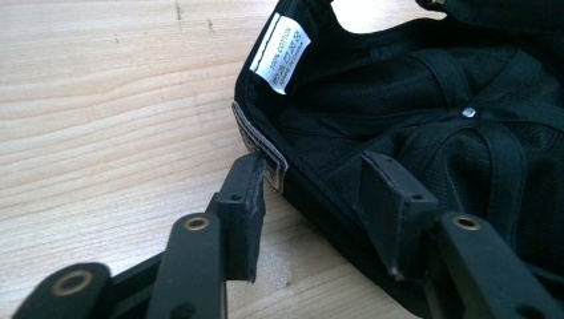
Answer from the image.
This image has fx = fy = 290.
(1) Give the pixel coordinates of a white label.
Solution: <281, 44>
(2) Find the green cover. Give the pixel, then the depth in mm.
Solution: I don't see any green cover in this image.
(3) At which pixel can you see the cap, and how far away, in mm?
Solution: <431, 100>, 153mm
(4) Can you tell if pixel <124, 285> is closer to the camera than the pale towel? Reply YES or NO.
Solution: I don't see a pale towel.
